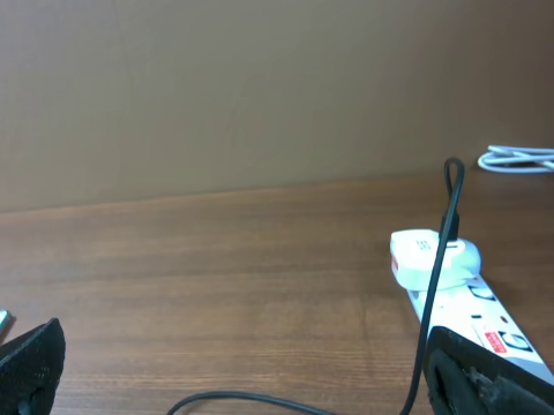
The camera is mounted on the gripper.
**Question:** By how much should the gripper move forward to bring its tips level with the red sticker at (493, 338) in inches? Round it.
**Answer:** 5 inches

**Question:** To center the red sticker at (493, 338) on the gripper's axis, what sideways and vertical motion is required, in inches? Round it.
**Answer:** 7 inches to the right / 5 inches down

